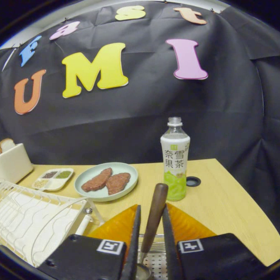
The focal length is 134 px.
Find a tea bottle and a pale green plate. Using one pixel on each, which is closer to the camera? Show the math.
Tea bottle: pixel (175, 161), depth: about 25.8 cm
Pale green plate: pixel (106, 192), depth: about 35.1 cm
Compare the depths: 25.8 < 35.1
Answer: tea bottle
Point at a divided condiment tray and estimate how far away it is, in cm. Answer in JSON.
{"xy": [54, 178], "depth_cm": 41.4}
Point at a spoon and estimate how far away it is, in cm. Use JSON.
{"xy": [154, 211], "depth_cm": 12.8}
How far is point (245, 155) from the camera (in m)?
0.613
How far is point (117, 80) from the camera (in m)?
0.497
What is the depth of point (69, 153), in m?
0.623
